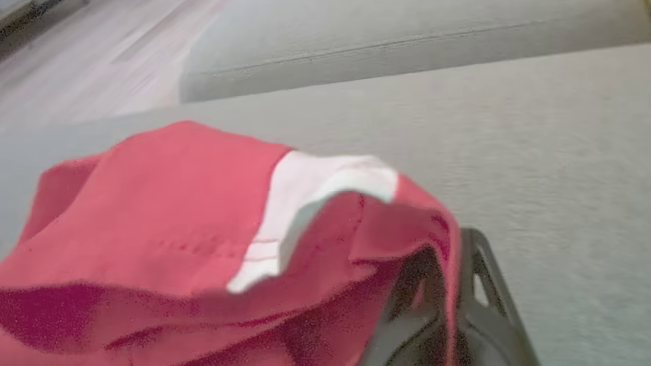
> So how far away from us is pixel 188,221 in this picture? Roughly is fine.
12 cm
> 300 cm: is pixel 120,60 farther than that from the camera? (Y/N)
N
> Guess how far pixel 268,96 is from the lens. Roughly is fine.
41 cm
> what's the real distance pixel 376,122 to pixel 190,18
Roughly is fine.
198 cm
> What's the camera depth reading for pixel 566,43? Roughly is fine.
45 cm
